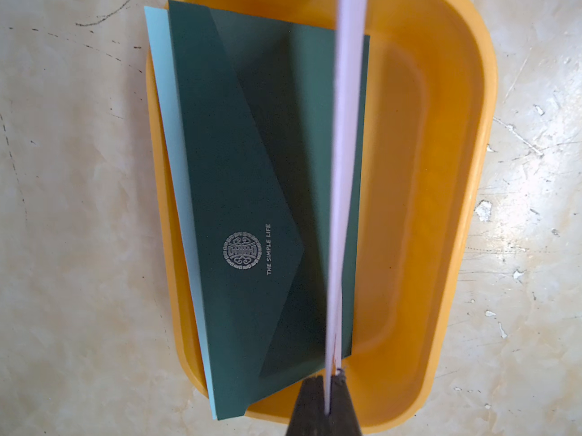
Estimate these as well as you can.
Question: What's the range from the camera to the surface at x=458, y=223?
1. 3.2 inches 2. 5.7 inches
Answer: 2.

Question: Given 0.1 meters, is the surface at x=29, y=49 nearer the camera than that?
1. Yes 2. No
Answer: 2.

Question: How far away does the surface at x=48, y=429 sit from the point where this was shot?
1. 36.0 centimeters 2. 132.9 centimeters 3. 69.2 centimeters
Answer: 1.

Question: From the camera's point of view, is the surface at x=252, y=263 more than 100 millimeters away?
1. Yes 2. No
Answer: 1.

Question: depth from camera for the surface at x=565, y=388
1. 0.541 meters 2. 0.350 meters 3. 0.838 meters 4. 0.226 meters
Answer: 4.

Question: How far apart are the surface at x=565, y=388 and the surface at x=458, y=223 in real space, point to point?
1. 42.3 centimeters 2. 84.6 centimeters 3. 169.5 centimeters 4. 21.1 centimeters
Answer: 4.

